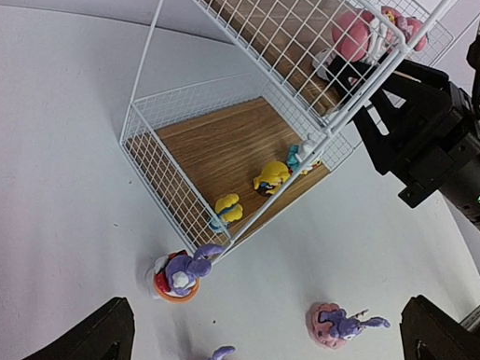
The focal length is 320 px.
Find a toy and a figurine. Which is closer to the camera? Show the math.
Toy: at (332, 329), depth ≈ 34.1 cm
Figurine: at (274, 175), depth ≈ 41.5 cm
Depths: 34.1 < 41.5
Closer to the camera: toy
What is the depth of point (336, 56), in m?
0.198
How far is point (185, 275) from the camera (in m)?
0.260
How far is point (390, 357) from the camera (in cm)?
39.0
